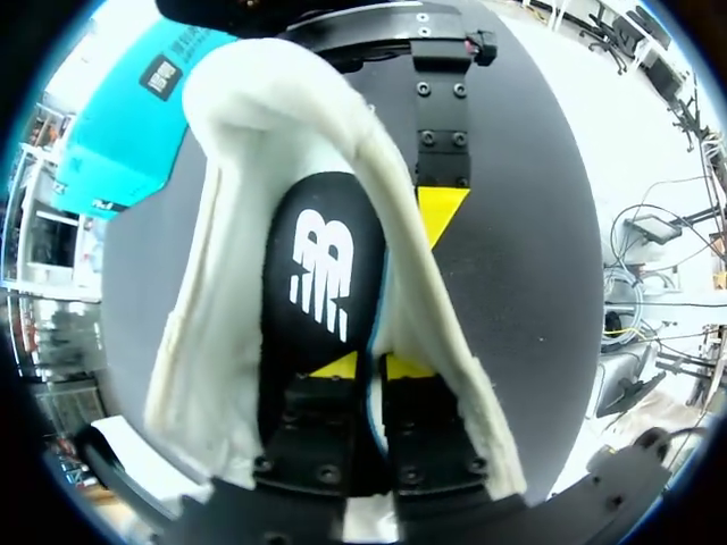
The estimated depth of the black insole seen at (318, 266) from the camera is 104mm.
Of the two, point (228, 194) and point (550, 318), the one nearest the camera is point (228, 194).
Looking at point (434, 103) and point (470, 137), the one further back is point (470, 137).
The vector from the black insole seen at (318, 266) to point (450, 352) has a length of 65mm.
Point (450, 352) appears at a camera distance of 74mm.
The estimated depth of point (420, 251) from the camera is 68mm.
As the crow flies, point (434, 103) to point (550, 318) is 138mm.
